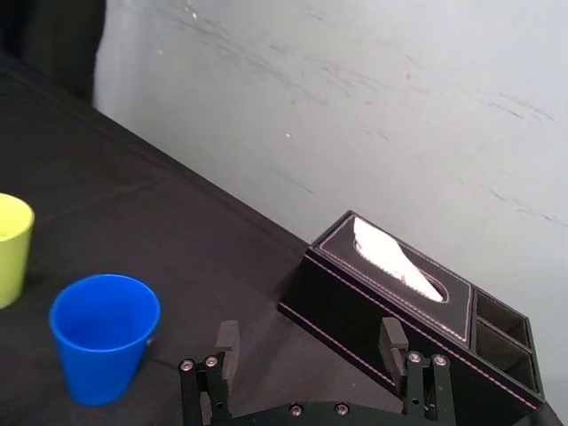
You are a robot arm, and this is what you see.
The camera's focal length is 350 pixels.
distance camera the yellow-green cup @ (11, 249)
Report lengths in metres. 0.255 m.
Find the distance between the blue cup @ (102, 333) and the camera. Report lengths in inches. 10.8 in.
